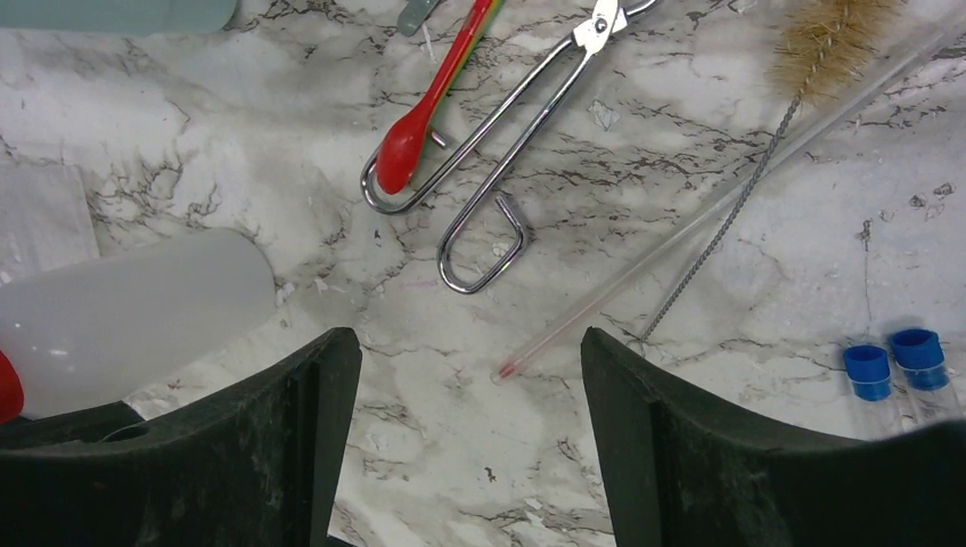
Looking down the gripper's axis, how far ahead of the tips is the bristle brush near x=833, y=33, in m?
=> roughly 0.076 m
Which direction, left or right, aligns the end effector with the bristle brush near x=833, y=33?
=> right
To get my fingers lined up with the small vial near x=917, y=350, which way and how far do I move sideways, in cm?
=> right by 15.0 cm
